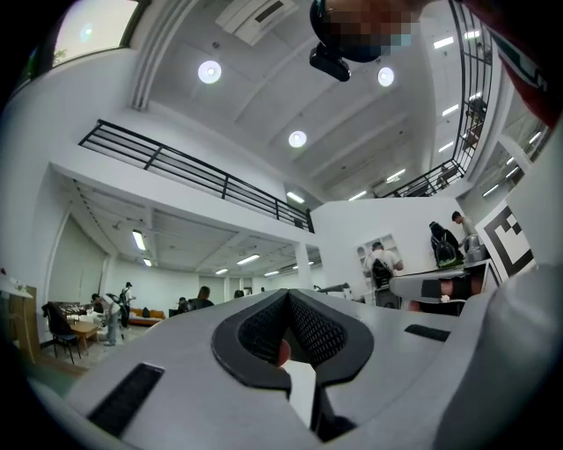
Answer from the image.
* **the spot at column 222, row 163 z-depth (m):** 2.8
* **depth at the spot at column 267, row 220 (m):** 2.8
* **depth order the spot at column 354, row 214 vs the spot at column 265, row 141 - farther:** spot at column 265, row 141
